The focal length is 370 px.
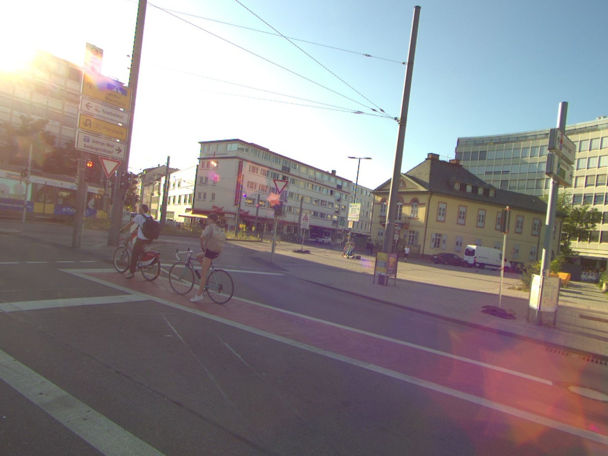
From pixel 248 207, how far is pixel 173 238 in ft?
135

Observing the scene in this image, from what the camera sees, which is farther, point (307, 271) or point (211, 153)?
point (211, 153)

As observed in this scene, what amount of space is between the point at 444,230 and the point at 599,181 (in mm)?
37120

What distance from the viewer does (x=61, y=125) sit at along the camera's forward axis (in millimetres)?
50098

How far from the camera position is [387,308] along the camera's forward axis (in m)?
10.2

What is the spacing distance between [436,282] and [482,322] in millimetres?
10655

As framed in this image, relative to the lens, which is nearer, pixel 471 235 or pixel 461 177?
pixel 471 235

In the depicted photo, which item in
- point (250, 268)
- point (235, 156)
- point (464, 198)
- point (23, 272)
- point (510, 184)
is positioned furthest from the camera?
point (510, 184)

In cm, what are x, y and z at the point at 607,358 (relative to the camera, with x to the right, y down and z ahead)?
(606, 250, 746)

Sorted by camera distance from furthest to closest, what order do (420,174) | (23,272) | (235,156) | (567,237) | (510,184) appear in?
1. (510,184)
2. (567,237)
3. (235,156)
4. (420,174)
5. (23,272)

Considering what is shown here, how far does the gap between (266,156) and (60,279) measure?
65631 mm

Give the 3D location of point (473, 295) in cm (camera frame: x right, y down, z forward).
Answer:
(660, 254, 1454)

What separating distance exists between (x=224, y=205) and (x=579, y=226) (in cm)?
5865

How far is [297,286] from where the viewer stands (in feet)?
39.4

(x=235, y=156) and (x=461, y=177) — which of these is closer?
(x=461, y=177)

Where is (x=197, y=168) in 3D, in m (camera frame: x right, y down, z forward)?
(-20.35, -10.88, 71.63)

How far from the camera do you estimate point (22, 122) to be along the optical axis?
141 ft

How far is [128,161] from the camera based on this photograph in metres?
16.8

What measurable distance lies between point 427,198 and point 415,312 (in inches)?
1700

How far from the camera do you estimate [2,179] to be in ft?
83.7

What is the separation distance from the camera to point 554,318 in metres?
11.3

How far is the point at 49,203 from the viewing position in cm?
2656

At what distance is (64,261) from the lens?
10257mm
